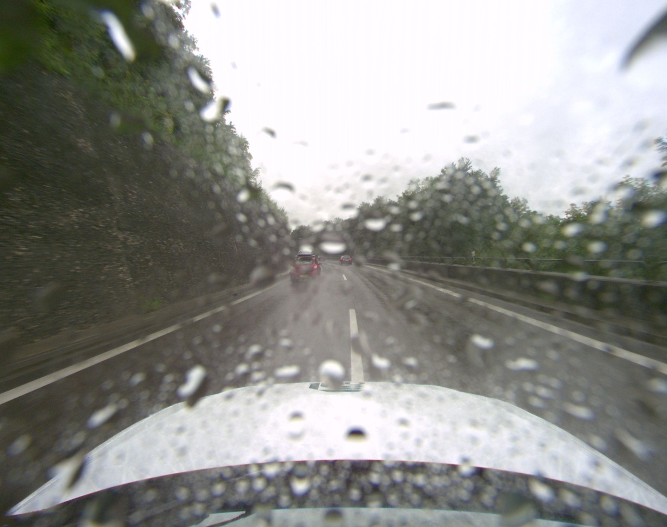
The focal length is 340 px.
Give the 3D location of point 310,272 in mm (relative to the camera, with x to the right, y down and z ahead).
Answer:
(-1309, 474, 18970)

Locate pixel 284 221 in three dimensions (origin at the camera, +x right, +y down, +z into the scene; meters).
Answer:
(-7.08, -6.02, 48.71)

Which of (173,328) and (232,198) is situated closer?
(173,328)

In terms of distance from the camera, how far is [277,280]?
61.0ft

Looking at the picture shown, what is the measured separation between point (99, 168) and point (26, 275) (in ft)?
13.7

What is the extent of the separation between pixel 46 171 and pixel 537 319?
1112cm

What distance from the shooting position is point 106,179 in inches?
360

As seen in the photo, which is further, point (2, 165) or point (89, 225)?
point (89, 225)

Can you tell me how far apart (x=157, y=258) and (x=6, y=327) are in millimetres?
4992

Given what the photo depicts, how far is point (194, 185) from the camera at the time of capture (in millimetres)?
15324

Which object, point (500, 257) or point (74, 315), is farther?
point (500, 257)

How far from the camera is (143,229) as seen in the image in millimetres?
10335

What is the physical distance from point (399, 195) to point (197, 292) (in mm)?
42379

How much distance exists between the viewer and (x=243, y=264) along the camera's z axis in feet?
62.5

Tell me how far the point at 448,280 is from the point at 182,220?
12038 mm

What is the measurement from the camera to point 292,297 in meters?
18.8

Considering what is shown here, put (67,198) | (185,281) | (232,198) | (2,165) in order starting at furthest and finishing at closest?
(232,198)
(185,281)
(67,198)
(2,165)

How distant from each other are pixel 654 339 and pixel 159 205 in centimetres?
1312

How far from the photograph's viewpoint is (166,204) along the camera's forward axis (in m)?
12.0

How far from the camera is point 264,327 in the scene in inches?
288

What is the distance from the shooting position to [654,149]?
1130 cm

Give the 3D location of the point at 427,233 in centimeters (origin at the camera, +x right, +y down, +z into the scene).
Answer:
(1057, -335, 3849)

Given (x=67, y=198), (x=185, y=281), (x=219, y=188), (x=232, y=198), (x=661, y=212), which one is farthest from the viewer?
(x=232, y=198)
